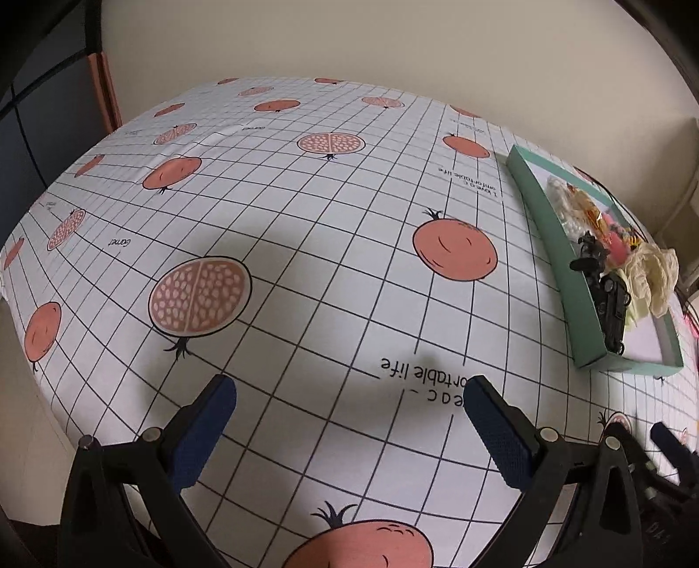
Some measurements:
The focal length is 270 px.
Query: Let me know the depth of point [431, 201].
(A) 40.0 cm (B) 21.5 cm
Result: (B)
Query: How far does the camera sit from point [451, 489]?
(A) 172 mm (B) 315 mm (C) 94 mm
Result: (C)
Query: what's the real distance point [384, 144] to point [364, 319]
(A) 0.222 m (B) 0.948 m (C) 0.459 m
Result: (A)
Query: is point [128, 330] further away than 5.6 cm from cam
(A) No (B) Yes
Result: (B)
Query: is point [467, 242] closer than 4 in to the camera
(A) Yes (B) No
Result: (B)
